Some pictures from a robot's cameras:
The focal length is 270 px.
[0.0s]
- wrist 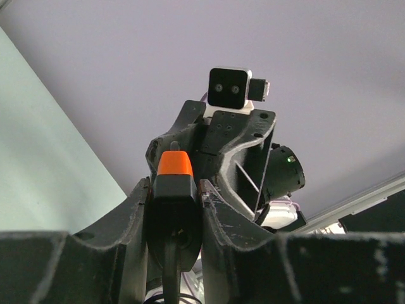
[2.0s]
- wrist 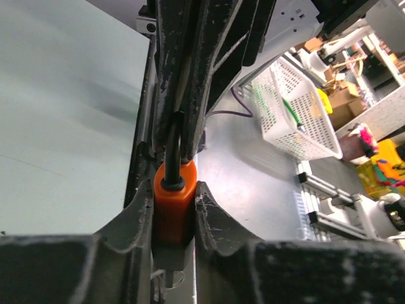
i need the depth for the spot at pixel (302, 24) approx. 40.7 centimeters
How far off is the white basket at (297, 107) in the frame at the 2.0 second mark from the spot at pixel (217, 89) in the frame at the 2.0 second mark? approx. 90.5 centimeters
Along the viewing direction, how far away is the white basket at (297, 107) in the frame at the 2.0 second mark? approx. 99.2 centimeters
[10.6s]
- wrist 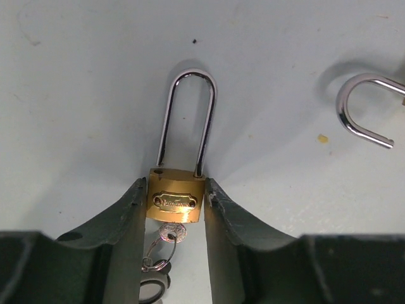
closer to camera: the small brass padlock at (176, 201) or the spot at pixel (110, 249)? the spot at pixel (110, 249)
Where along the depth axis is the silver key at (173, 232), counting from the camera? approx. 15.7 centimeters
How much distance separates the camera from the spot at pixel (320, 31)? approx. 13.1 centimeters
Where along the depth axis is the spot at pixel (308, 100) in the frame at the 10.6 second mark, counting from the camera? approx. 14.1 centimeters
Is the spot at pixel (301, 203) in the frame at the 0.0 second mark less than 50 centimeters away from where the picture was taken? no
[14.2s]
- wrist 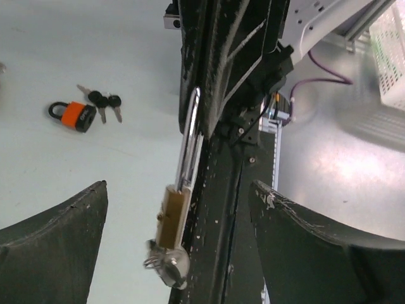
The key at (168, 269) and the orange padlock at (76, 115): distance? approx. 36.9 centimeters
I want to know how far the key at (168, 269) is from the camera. approx. 12.4 centimeters
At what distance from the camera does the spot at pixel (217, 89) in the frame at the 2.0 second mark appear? approx. 15.5 centimeters
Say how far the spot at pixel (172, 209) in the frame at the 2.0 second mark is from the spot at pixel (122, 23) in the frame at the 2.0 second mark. approx. 65.6 centimeters
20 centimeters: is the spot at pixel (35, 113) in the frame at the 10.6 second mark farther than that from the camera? no
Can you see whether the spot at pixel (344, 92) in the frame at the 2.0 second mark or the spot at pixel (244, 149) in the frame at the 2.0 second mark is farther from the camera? the spot at pixel (344, 92) in the frame at the 2.0 second mark
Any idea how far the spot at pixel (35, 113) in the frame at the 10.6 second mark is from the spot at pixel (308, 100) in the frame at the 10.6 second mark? approx. 14.0 centimeters
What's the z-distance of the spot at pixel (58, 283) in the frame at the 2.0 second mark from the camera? approx. 3.0 centimeters
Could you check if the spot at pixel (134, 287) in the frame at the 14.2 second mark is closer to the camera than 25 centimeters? no
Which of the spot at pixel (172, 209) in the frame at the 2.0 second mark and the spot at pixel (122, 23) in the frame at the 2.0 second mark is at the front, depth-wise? the spot at pixel (172, 209) in the frame at the 2.0 second mark
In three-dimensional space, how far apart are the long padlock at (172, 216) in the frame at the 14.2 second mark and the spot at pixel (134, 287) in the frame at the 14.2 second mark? approx. 29.7 centimeters
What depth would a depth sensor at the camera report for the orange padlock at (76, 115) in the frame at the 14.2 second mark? approx. 42.1 centimeters
